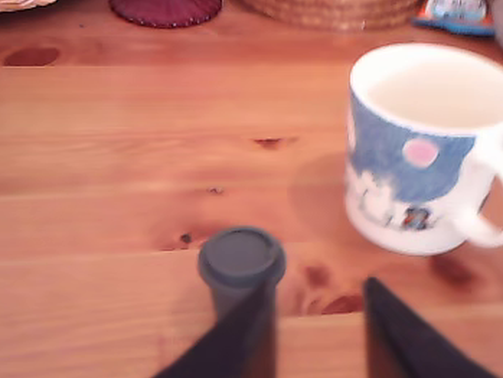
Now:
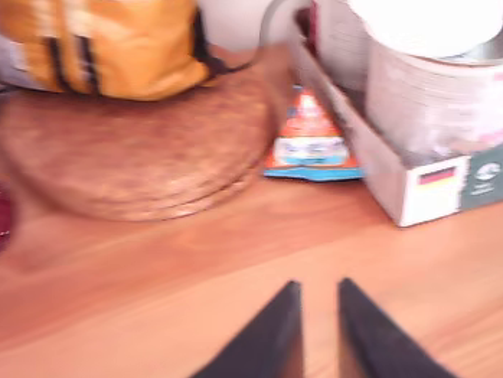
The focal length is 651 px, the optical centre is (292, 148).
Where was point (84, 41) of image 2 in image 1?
out of view
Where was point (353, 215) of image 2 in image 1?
[481, 56]
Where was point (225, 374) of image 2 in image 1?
on the gripper
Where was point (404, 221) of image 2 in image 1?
out of view
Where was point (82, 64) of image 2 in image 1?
out of view
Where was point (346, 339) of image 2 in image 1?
on the gripper
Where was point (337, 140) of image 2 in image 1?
[480, 1]
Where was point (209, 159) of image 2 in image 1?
out of view
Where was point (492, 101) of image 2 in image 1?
out of view
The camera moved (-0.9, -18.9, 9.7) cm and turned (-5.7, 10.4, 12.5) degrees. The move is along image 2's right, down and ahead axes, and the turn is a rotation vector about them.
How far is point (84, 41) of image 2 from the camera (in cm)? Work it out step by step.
Same point in image 1: out of view, so can't triangulate
Depth ≈ 40.1 cm
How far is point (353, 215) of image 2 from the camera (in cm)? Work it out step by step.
Same point in image 1: (481, 56)
Lens distortion: small
Corrected for the turn = (481, 56) rotated by (5.7, -10.4, -12.5) degrees = (331, -33)
Disparity in y = -33 − 215 = -248 px
Pixels from centre = -33 − 148 = -181 px
Depth = (focal length × move down − pixels from centre × move ahead) ÷ disparity = (651 × (-18.9) − (-181) × 9.7) ÷ (-248) = (-12303.9 − (-1755.7)) ÷ (-248) = -10548.2 ÷ (-248) = 42.5 cm
